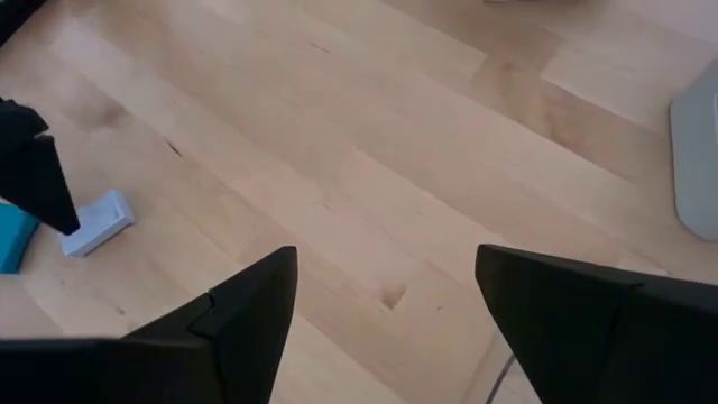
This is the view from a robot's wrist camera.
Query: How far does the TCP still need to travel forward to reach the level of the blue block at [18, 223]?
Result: about 21.3 centimeters
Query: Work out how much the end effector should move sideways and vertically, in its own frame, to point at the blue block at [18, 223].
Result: left: 33.0 centimeters, then down: 8.3 centimeters
